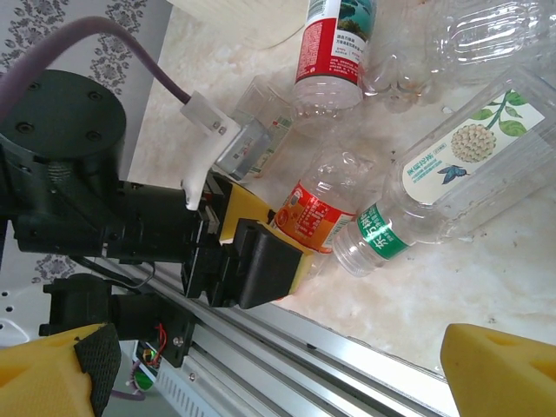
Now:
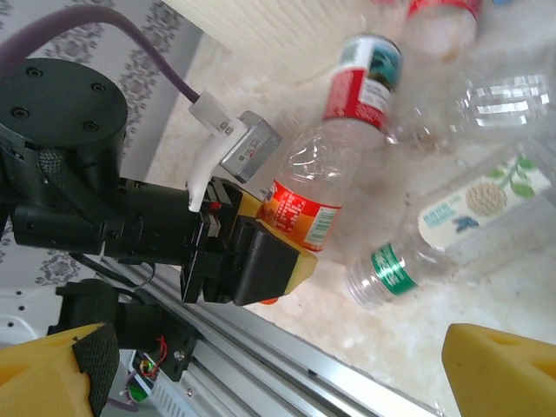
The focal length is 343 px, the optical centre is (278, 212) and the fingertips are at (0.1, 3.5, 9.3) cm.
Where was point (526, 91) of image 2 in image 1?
[512, 19]
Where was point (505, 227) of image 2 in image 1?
[496, 172]
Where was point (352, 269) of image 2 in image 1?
[338, 236]
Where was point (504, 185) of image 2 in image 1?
[492, 126]
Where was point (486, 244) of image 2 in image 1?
[477, 193]
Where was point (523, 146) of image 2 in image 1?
[512, 80]
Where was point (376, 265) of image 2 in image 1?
[363, 229]
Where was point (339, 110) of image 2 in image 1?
[310, 68]
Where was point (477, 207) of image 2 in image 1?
[464, 153]
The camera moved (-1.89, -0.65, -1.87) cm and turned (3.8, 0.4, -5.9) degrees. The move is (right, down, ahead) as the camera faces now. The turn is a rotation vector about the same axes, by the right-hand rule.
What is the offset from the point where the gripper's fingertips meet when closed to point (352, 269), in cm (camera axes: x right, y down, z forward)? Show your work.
Same point in image 1: (338, 236)
Lens distortion: small
With the camera's turn undone = (338, 236) rotated by (-3.8, -0.4, 5.9) degrees = (332, 265)
Disparity in x = 332 - 352 = -20 px
Pixels from centre = 332 - 278 = 54 px
Depth = (focal length * move right - pixels from centre * move ahead) / disparity = (343 * (-1.89) - 54 * (-1.87)) / (-20) = (-648.27 - (-100.98)) / (-20) = -547.29 / (-20) = 27.4 cm
Right of the camera = (x - centre x) * depth / focal length = (352 - 278) * 27.4 / 343 = 5.9 cm
Down from the camera = (y - centre y) * depth / focal length = (269 - 212) * 27.4 / 343 = 4.6 cm
From the fingertips = (right, down, depth) - fingertips = (5.9, 4.6, 27.4) - (0.1, 3.5, 9.3) = (5.8, 1.1, 18.1) cm
Between the fingers? no
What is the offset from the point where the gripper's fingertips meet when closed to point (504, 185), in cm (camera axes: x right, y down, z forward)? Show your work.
Same point in image 1: (492, 126)
Lens distortion: small, but the parallax is too slight for a reliable depth
Estimated depth ~ 20.8 cm
Right of the camera ~ 13.9 cm
Down from the camera ~ -1.6 cm
From the fingertips = (right, down, depth) - fingertips = (13.9, -1.6, 20.8) - (0.1, 3.5, 9.3) = (13.8, -5.1, 11.5) cm
Between the fingers? no
